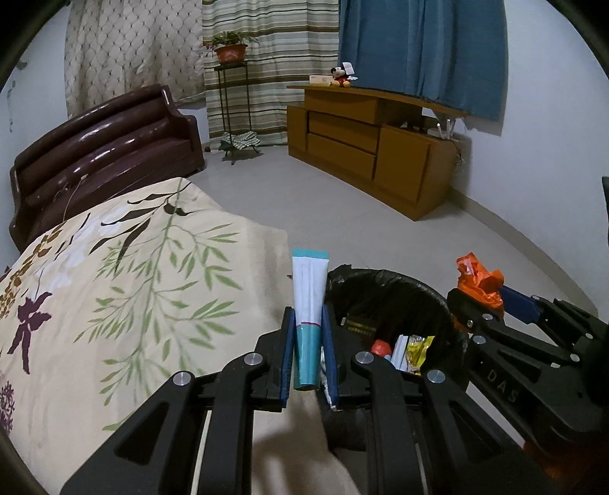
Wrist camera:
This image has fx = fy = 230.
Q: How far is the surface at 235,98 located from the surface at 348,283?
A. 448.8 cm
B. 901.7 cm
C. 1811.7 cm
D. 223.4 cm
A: D
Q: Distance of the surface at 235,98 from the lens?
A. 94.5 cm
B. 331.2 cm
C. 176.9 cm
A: C
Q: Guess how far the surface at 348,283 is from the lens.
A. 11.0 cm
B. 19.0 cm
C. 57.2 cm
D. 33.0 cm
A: D
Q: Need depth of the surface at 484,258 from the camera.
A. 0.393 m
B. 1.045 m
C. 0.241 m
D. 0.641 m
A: B
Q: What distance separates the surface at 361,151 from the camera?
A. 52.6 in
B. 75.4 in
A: A
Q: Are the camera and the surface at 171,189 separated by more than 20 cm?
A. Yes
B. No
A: A
